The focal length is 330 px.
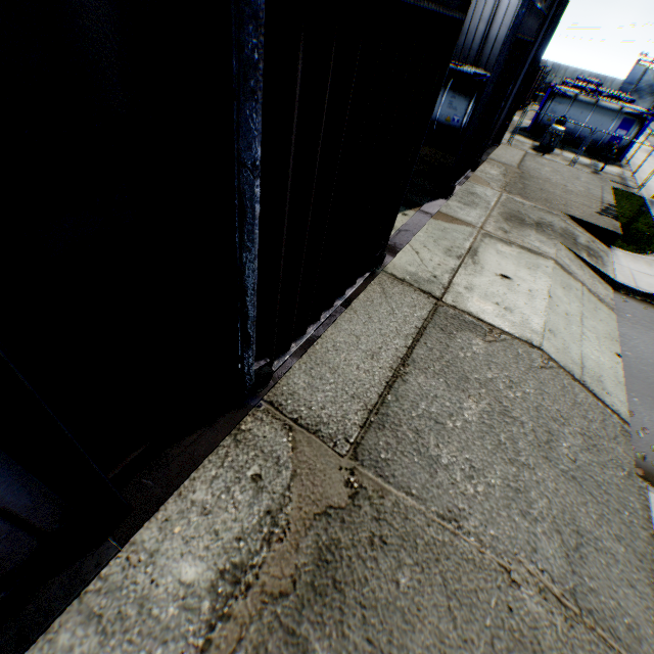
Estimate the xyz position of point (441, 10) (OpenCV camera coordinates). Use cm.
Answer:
(140, -384, 397)

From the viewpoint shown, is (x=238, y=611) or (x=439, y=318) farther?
(x=439, y=318)

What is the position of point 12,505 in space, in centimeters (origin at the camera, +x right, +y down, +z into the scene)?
(-229, 130, 239)

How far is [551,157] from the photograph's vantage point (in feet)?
68.8

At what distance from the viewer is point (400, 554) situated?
3.74 metres

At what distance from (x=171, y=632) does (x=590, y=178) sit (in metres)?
23.2

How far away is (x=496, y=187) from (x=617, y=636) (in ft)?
45.4

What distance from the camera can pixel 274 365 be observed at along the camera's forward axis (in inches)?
203

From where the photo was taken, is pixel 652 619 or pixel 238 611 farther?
pixel 652 619

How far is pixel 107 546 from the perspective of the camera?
3307 millimetres

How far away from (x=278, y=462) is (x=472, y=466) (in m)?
2.74

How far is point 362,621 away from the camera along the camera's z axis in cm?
328

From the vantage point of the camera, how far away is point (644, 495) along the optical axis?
5.35 m

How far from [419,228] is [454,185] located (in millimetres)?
3279

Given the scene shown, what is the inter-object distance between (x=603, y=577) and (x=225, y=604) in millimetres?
4685

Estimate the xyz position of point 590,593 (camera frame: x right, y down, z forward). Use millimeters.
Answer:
(3231, 3269, 4016)

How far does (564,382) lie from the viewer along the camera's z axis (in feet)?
21.1

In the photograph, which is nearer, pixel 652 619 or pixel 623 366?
pixel 652 619

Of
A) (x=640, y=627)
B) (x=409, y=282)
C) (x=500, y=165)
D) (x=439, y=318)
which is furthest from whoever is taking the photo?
(x=500, y=165)

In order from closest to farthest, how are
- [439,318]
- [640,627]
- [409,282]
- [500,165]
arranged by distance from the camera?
[640,627] → [439,318] → [409,282] → [500,165]

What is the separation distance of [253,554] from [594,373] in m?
7.68

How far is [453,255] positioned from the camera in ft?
28.9

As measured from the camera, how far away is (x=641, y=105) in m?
53.3
